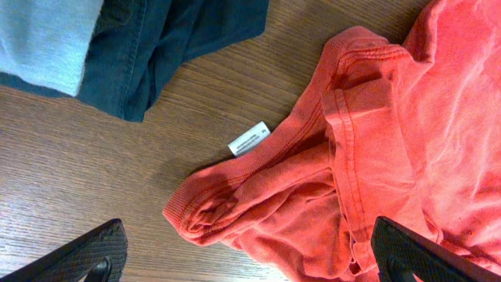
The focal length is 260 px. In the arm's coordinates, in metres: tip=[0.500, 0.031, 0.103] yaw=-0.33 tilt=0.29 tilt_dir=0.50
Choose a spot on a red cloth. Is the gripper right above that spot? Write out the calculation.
Red cloth: at (383, 147)
Where the gripper would land: (223, 151)
Error right in the picture ≈ 0.103 m
Error up in the picture ≈ 0.012 m
Picture right, in the arm's axes = (cos(yaw), sin(yaw)) = (cos(-0.33), sin(-0.33)) = (0.946, -0.324)
Picture up, in the arm's axes = (-sin(yaw), cos(yaw)) = (0.324, 0.946)
Move = error right * picture right + error up * picture up = 0.103 * (0.946, -0.324) + 0.012 * (0.324, 0.946) = (0.101, -0.022) m
Target = tip + move = (0.500, 0.031) + (0.101, -0.022) = (0.601, 0.009) m
Length of the move = sqrt(0.101^2 + (-0.022)^2) = 0.103 m
Lined up (within 0.02 m)? 0.103 >= 0.02, so no
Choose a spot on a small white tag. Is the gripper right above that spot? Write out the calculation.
Small white tag: at (251, 138)
Where the gripper would land: (223, 151)
Error right in the picture ≈ 0.022 m
Error up in the picture ≈ 0.011 m
Picture right, in the arm's axes = (cos(yaw), sin(yaw)) = (cos(-0.33), sin(-0.33)) = (0.946, -0.324)
Picture up, in the arm's axes = (-sin(yaw), cos(yaw)) = (0.324, 0.946)
Move = error right * picture right + error up * picture up = 0.022 * (0.946, -0.324) + 0.011 * (0.324, 0.946) = (0.024, 0.003) m
Target = tip + move = (0.500, 0.031) + (0.024, 0.003) = (0.524, 0.034) m
Length of the move = sqrt(0.024^2 + 0.003^2) = 0.024 m
Lined up (within 0.02 m)? 0.024 >= 0.02, so no
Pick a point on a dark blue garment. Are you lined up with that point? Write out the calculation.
Dark blue garment: at (153, 34)
Where the gripper would land: (223, 151)
Error right in the picture ≈ -0.041 m
Error up in the picture ≈ 0.079 m
Picture right, in the arm's axes = (cos(yaw), sin(yaw)) = (cos(-0.33), sin(-0.33)) = (0.946, -0.324)
Picture up, in the arm's axes = (-sin(yaw), cos(yaw)) = (0.324, 0.946)
Move = error right * picture right + error up * picture up = -0.041 * (0.946, -0.324) + 0.079 * (0.324, 0.946) = (-0.013, 0.088) m
Target = tip + move = (0.500, 0.031) + (-0.013, 0.088) = (0.487, 0.119) m
Length of the move = sqrt((-0.013)^2 + 0.088^2) = 0.089 m
Lined up (within 0.02 m)? 0.089 >= 0.02, so no
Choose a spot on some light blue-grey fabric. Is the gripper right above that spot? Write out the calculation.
Light blue-grey fabric: at (45, 26)
Where the gripper would land: (223, 151)
Error right in the picture ≈ -0.074 m
Error up in the picture ≈ 0.075 m
Picture right, in the arm's axes = (cos(yaw), sin(yaw)) = (cos(-0.33), sin(-0.33)) = (0.946, -0.324)
Picture up, in the arm's axes = (-sin(yaw), cos(yaw)) = (0.324, 0.946)
Move = error right * picture right + error up * picture up = -0.074 * (0.946, -0.324) + 0.075 * (0.324, 0.946) = (-0.046, 0.095) m
Target = tip + move = (0.500, 0.031) + (-0.046, 0.095) = (0.454, 0.126) m
Length of the move = sqrt((-0.046)^2 + 0.095^2) = 0.106 m
Lined up (within 0.02 m)? 0.106 >= 0.02, so no
